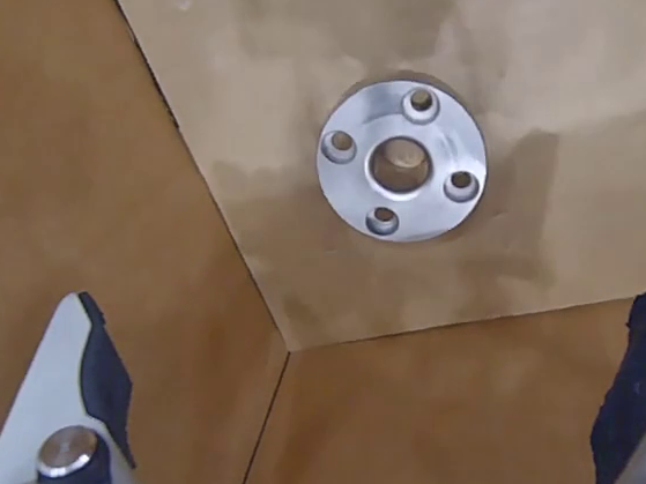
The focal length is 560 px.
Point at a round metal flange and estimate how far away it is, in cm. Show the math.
Position in the image: (403, 156)
Edges: (317, 159), (487, 159)
Apparent size = 487 − 317 = 170 px
Physical size ≈ 5.5 cm
Distance = focal length × physical size ÷ apparent size = 560 × 5.5 ÷ 170 = 18.1 cm
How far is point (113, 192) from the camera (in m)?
0.17
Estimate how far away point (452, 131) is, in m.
0.17
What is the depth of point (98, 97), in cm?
16.9
